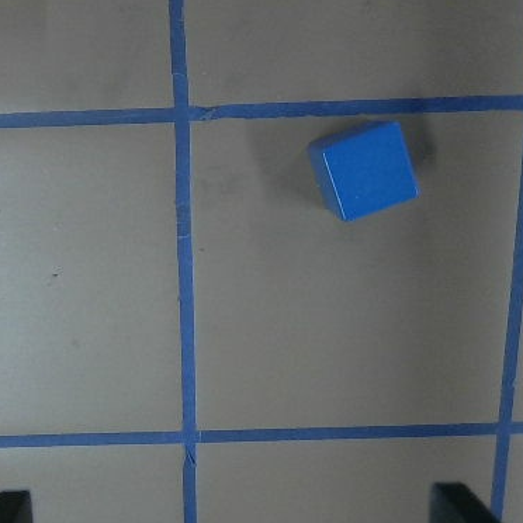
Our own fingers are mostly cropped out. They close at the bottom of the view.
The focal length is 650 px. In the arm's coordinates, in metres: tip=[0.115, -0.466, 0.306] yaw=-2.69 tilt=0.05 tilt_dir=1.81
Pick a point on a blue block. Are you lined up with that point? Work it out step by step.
Blue block: at (362, 163)
Where the gripper would land: (200, 275)
Offset right in the picture ≈ 0.099 m
Offset up in the picture ≈ 0.078 m
Picture right, in the arm's axes = (cos(yaw), sin(yaw)) = (cos(-2.69), sin(-2.69)) = (-0.900, -0.436)
Picture up, in the arm's axes = (-sin(yaw), cos(yaw)) = (0.436, -0.900)
Move = offset right × picture right + offset up × picture up = 0.099 × (-0.900, -0.436) + 0.078 × (0.436, -0.900) = (-0.055, -0.113) m
Goal = tip + move = (0.115, -0.466) + (-0.055, -0.113) = (0.060, -0.579) m
Distance to move = √((-0.055)² + (-0.113)²) = 0.126 m
Lined up (within 0.02 m)? 0.126 ≥ 0.02, so no
